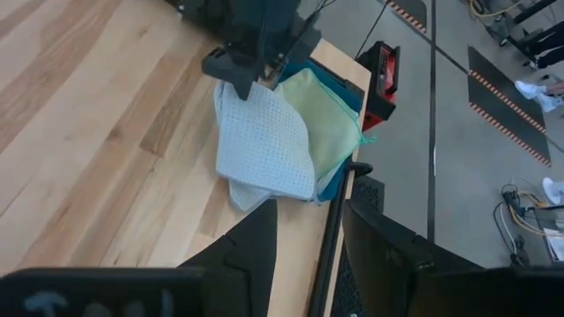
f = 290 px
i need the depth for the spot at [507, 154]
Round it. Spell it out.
two hundred eighty centimetres
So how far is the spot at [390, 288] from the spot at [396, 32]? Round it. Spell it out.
two hundred ninety-three centimetres
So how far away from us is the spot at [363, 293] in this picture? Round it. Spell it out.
nine centimetres
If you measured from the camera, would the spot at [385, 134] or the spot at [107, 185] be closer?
the spot at [107, 185]
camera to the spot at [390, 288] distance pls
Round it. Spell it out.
seven centimetres
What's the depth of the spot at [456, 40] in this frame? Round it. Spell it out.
three hundred ten centimetres
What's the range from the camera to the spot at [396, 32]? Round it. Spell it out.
two hundred fifty-six centimetres
